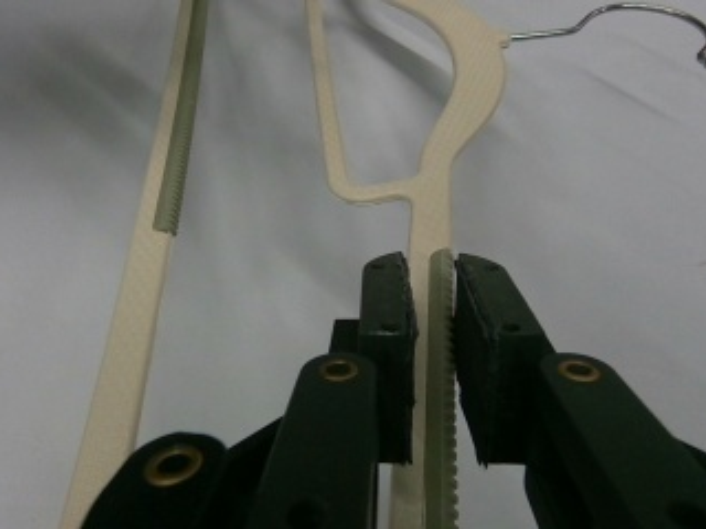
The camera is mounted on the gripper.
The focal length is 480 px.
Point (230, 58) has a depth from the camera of 24 cm.
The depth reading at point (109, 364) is 10 cm.
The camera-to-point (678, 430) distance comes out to 15 cm.
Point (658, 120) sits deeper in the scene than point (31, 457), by 5 cm.
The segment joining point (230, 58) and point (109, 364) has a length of 19 cm.
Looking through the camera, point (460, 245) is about 19 cm away.
